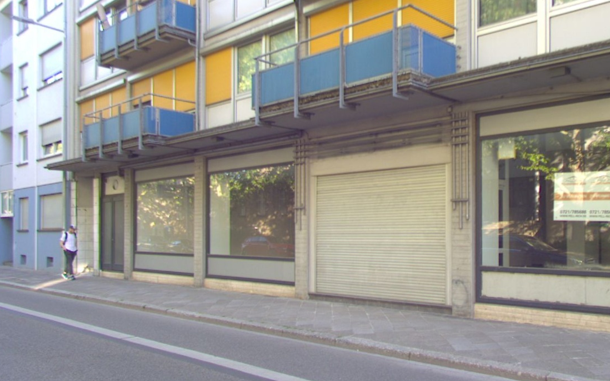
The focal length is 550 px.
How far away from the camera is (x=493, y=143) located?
9.36 m

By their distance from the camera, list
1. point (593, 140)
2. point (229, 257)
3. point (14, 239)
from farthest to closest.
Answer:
1. point (14, 239)
2. point (229, 257)
3. point (593, 140)

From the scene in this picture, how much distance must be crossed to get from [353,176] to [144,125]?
19.6 ft

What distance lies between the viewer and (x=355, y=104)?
31.0 feet

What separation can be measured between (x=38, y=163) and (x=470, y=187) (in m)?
19.8

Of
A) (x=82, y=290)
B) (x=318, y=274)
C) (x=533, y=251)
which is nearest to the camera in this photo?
(x=318, y=274)

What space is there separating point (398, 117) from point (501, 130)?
2064mm

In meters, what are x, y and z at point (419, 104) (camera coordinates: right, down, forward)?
(1.96, -1.44, 9.43)

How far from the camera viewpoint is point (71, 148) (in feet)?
69.0

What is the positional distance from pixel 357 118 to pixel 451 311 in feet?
13.1

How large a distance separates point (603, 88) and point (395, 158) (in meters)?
3.77

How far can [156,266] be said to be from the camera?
656 inches

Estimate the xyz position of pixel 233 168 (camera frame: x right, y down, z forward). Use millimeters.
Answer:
(-1758, -526, 14100)

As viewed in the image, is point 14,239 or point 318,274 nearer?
point 318,274

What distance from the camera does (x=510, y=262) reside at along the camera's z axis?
1044cm

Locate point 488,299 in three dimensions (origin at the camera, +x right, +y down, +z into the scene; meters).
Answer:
(3.00, 1.72, 8.74)

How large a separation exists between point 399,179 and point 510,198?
2.34 metres

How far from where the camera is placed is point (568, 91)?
7.89 metres

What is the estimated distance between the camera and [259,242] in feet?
69.0

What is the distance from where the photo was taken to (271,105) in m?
10.8

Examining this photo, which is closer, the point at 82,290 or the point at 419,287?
the point at 419,287

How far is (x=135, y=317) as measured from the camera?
36.4 feet

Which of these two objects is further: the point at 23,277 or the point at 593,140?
the point at 23,277
